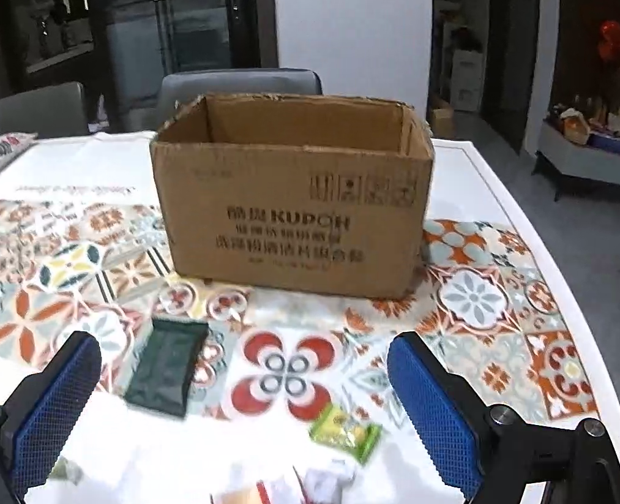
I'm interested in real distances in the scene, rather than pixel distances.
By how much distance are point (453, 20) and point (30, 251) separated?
3.92 m

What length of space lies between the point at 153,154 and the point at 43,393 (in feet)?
0.83

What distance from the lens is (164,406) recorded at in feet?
0.83

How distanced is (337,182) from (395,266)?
0.317 ft

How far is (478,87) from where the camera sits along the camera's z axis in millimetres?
3102

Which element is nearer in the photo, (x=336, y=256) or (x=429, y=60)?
(x=336, y=256)

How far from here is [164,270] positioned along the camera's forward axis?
0.39m

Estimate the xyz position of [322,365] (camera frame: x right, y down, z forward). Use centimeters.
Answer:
(1.2, 9.3, 30.3)

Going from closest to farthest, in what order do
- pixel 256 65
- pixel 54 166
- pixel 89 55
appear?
pixel 54 166 → pixel 256 65 → pixel 89 55

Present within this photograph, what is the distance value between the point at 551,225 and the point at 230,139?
1.98 meters

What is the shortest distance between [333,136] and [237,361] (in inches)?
10.14

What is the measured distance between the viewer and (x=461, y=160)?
62.9cm

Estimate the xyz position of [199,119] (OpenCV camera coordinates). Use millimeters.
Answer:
(-119, -147, 385)

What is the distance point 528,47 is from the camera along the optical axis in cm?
217.4

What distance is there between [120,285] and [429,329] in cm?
31.4

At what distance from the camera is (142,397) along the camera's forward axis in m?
0.26

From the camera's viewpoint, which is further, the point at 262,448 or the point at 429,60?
the point at 429,60

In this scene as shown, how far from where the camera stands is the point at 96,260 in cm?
39.2

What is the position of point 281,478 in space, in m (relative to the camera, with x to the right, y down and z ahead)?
(-0.012, 0.143, 0.207)

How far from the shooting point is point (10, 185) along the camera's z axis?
55.2 cm

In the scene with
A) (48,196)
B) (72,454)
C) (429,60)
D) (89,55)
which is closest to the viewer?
(72,454)

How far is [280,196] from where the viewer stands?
296 mm

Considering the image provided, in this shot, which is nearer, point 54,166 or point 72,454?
point 72,454
